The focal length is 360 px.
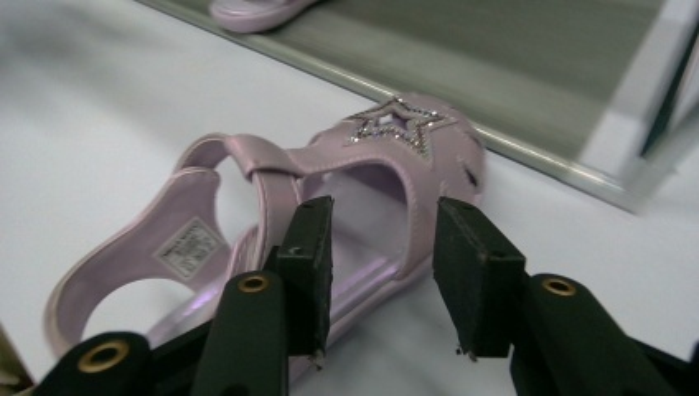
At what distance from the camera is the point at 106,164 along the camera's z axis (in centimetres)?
20.8

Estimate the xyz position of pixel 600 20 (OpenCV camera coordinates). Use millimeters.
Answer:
(180, -127, 252)

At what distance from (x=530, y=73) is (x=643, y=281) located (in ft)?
0.451

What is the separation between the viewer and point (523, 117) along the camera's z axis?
0.658ft

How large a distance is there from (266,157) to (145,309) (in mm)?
104

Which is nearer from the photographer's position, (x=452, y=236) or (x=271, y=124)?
(x=452, y=236)

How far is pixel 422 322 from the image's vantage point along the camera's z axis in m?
0.142

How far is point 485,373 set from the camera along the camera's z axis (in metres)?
0.129

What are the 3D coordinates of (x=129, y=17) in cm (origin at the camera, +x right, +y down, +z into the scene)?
(-19.4, -16.1, 31.4)

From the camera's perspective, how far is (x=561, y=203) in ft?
0.553

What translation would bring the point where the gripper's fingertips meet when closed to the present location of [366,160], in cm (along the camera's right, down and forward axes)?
(-0.3, -2.1, 1.0)

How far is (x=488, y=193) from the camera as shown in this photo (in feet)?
0.574

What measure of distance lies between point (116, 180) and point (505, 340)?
0.690ft

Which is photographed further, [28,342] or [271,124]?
[271,124]

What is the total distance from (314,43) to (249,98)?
69mm

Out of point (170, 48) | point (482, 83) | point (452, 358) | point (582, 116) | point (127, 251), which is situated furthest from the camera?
point (170, 48)

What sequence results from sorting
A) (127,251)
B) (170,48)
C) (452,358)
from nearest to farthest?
(127,251) → (452,358) → (170,48)

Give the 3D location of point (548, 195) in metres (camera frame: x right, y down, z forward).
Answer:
(0.097, -0.002, 0.172)

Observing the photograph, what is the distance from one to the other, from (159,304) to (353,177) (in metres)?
0.106

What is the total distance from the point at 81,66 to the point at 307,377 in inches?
11.37

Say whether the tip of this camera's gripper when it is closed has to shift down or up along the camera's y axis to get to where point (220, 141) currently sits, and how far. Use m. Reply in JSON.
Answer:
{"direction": "up", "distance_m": 0.026}

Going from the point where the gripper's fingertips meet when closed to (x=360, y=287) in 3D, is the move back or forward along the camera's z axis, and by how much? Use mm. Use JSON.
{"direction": "forward", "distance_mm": 33}

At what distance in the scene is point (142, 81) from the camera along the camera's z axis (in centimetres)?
25.5

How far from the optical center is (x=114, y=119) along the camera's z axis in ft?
0.759

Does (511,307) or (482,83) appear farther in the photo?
(482,83)

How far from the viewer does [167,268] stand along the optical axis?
12.3cm

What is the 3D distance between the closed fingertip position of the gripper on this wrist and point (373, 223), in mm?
57
